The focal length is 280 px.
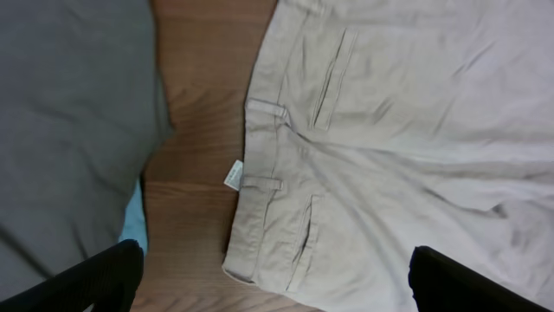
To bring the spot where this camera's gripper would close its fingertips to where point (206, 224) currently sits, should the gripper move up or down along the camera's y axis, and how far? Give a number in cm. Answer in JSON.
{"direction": "down", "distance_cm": 5.8}

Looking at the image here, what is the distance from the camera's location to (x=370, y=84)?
0.386 m

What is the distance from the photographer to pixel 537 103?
41.5 centimetres

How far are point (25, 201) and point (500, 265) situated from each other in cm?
65.8

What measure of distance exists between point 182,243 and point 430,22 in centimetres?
45.7

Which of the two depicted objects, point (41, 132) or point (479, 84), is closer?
point (41, 132)

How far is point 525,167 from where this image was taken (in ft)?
1.388

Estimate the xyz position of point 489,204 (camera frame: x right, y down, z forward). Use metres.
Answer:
(0.321, 0.071, 0.423)

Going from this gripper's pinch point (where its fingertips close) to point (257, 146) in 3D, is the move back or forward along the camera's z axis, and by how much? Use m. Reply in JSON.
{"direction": "forward", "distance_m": 0.283}

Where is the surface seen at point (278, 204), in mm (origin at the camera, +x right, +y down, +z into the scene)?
(0, 66, 389)

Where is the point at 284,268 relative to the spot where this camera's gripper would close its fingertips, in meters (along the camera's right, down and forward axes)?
(0.009, 0.124, 0.304)

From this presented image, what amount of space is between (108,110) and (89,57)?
0.063 meters

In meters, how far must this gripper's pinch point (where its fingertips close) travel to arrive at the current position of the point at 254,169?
0.288

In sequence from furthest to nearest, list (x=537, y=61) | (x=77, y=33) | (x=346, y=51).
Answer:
(x=537, y=61), (x=346, y=51), (x=77, y=33)

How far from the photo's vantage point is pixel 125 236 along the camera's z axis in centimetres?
35.9

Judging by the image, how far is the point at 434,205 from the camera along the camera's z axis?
41.4 centimetres

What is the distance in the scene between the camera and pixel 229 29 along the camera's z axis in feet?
1.183

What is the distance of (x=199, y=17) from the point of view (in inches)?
13.99

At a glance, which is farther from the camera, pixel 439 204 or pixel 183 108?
pixel 439 204

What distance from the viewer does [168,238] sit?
378 mm

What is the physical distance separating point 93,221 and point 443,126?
0.481m

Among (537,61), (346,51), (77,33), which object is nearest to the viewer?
(77,33)

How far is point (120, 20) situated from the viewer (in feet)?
1.028

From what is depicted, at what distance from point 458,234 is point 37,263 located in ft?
1.840

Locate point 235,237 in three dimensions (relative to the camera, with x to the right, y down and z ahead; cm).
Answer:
(-6.0, 11.0, 38.7)

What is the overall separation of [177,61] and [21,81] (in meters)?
0.169

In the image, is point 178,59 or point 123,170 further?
point 178,59
